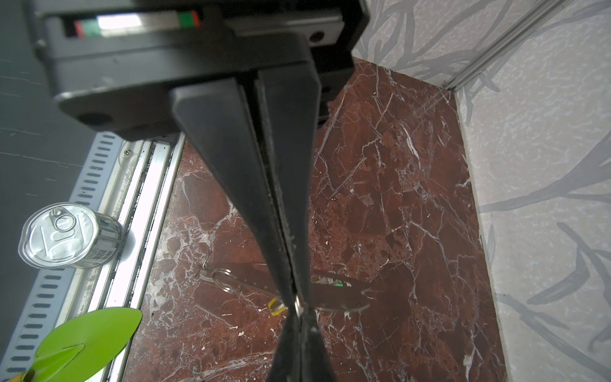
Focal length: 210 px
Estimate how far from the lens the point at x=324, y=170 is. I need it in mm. about 466 millimeters
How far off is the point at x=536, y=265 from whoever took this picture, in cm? about 46.5 centimeters
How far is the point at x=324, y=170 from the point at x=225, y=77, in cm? about 41.1 centimeters
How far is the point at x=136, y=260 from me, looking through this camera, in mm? about 329 millimeters
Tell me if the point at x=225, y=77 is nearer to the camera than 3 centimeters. no
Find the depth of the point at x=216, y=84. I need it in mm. about 60 millimeters
